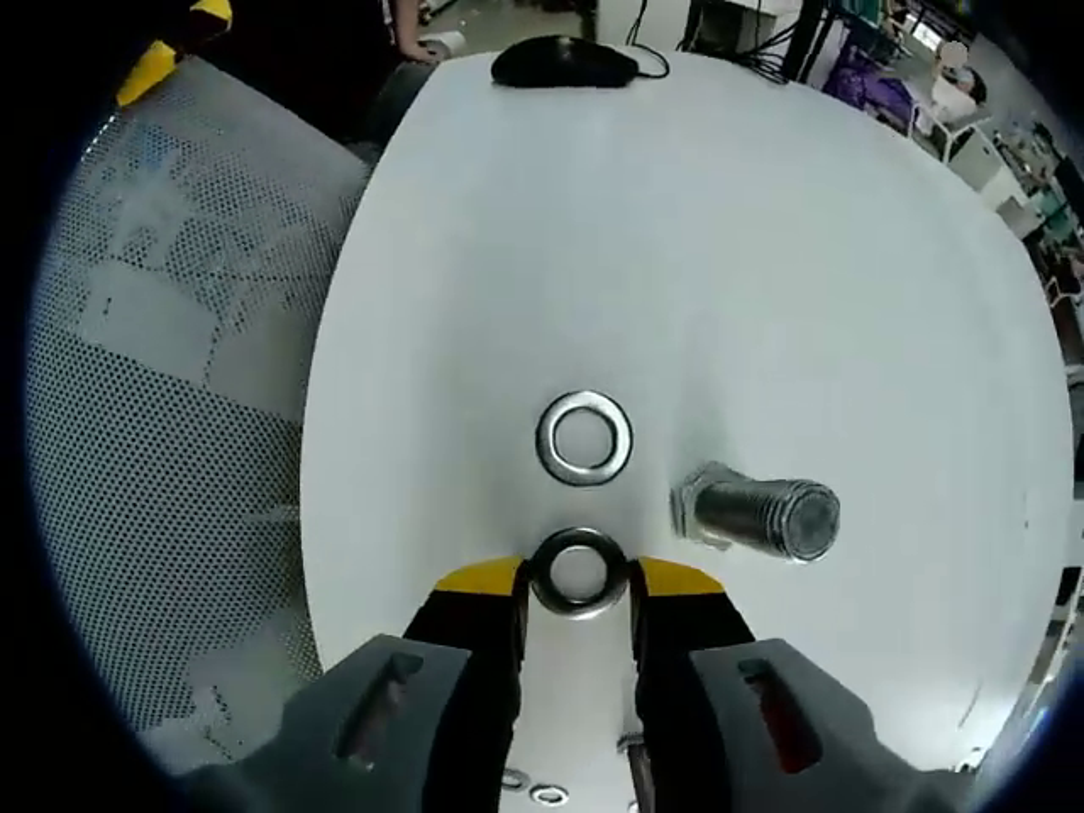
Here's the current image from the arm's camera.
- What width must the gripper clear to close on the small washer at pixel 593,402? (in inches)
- 1.4 in
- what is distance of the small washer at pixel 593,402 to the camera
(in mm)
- 138 mm
